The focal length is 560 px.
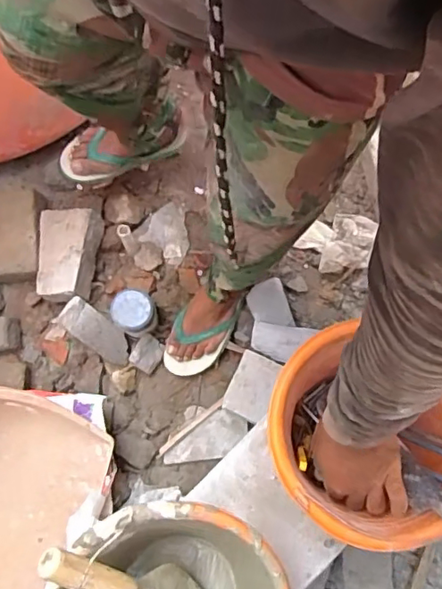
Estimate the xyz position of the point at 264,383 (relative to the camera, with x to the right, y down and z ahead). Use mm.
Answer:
(94, 190, 1169)

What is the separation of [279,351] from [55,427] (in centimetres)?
50.3

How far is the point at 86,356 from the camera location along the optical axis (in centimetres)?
130.0

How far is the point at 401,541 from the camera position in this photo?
584mm

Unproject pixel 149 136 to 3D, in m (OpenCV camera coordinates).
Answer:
(-0.137, -0.305, 1.136)

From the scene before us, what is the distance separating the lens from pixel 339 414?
0.527 metres

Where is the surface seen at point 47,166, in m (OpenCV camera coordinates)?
(-0.419, -0.306, 1.419)

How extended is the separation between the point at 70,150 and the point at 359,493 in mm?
972

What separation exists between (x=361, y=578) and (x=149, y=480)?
49.3 centimetres

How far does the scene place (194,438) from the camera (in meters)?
1.232

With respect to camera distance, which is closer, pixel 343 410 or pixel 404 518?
pixel 343 410

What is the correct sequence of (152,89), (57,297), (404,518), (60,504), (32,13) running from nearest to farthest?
1. (404,518)
2. (32,13)
3. (152,89)
4. (60,504)
5. (57,297)

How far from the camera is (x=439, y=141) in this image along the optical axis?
255 millimetres

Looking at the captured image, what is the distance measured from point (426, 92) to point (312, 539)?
2.177 ft

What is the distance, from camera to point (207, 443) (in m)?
1.221

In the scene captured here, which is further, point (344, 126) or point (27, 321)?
point (27, 321)

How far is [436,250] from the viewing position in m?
0.283

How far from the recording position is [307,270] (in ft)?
4.289

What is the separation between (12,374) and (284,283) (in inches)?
25.36

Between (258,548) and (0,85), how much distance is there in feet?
3.620

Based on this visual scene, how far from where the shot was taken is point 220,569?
703mm

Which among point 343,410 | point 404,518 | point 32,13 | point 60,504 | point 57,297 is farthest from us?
point 57,297

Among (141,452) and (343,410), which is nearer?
(343,410)
